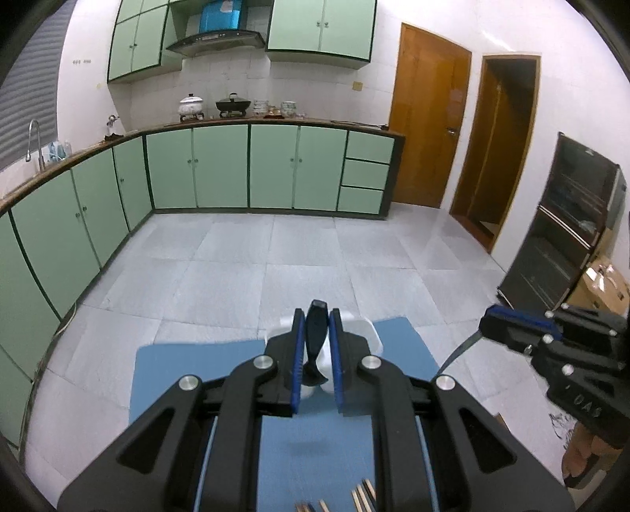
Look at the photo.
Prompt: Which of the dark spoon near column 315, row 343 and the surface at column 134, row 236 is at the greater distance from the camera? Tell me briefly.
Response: The more distant is the surface at column 134, row 236.

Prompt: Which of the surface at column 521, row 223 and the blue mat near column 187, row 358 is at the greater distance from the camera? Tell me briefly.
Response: The more distant is the surface at column 521, row 223.

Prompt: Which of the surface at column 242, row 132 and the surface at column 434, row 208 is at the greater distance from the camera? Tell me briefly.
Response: The more distant is the surface at column 434, row 208.

